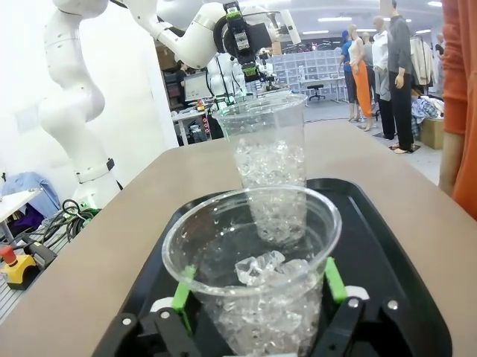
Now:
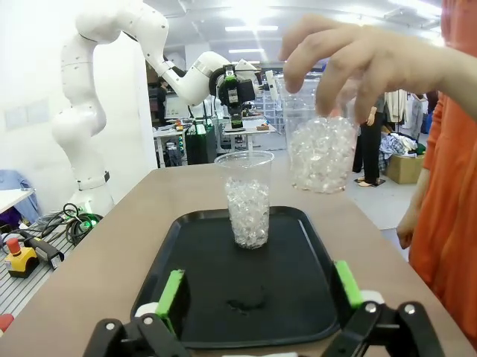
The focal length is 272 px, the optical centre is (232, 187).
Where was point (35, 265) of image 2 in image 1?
[34, 274]
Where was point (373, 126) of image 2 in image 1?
[402, 89]
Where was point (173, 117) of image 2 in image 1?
[194, 98]
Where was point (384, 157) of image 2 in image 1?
[417, 121]
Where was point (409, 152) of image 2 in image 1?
[441, 114]
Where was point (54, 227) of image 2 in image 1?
[56, 229]
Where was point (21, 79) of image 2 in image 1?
[27, 80]
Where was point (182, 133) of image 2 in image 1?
[205, 113]
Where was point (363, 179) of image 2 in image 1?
[397, 146]
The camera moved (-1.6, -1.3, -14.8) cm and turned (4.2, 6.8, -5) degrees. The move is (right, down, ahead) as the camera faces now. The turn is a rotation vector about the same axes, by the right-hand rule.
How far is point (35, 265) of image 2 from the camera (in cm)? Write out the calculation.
Match in image 1: (34, 274)
Lens distortion: too large to triangulate
Depth ≈ 58.8 cm
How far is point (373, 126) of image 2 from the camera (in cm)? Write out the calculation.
Match in image 1: (402, 89)
Lens distortion: too large to triangulate
Depth ≈ 279.6 cm
